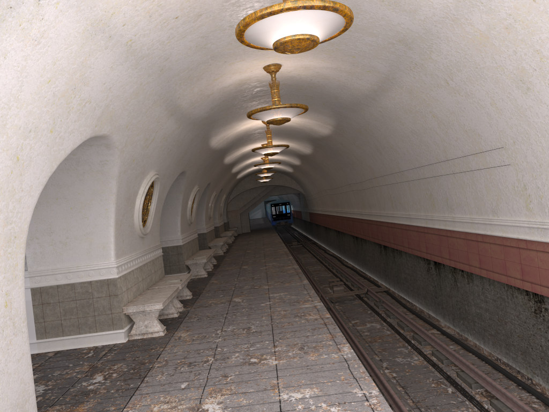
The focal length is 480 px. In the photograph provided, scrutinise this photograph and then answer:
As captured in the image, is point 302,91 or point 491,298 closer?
point 491,298

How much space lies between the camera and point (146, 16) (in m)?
4.38

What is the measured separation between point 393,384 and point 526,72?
465cm

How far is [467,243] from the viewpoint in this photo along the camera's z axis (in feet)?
25.7

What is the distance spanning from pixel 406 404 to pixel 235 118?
23.6 ft

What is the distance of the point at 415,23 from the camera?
5.31 meters

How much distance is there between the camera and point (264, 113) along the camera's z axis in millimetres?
7399

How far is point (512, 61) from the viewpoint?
4.84 m

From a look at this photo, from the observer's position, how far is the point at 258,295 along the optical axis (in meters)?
9.62

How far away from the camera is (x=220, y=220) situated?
2613cm

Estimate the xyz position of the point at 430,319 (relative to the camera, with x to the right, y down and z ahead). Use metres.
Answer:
(3.30, 2.41, 10.06)

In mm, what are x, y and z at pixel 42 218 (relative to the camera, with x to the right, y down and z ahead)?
(-3413, 178, 6999)

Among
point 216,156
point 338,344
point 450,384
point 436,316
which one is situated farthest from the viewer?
point 216,156

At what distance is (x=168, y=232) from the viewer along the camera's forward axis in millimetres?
13127

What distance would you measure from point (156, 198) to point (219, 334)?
3.45 m

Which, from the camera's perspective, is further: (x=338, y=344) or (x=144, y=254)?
(x=144, y=254)

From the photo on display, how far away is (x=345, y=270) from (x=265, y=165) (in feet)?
15.3

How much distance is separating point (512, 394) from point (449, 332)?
2.89m

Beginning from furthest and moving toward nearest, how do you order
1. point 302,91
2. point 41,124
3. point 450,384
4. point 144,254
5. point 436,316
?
point 436,316 → point 302,91 → point 144,254 → point 450,384 → point 41,124

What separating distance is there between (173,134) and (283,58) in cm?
247

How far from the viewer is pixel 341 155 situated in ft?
47.6

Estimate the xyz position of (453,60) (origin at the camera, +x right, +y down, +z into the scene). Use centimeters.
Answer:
(211, -171, 562)

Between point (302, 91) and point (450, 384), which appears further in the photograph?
point (302, 91)
